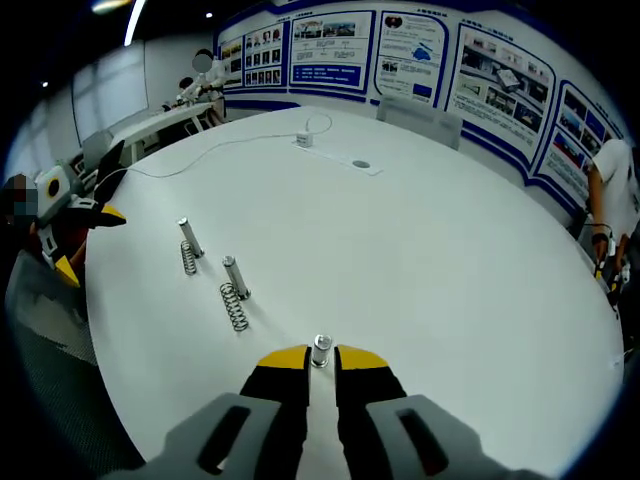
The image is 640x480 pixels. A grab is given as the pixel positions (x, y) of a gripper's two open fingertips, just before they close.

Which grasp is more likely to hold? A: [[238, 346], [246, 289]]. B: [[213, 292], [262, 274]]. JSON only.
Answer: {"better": "B", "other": "finger_hits_object"}

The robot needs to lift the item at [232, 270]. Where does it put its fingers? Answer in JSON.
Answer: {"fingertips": [[224, 276], [248, 286]]}

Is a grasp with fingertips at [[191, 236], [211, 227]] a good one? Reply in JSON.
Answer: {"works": false, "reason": "finger_hits_object"}

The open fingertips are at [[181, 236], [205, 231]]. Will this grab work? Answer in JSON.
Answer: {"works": true}

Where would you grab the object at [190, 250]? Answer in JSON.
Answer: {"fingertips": [[179, 244], [203, 234]]}

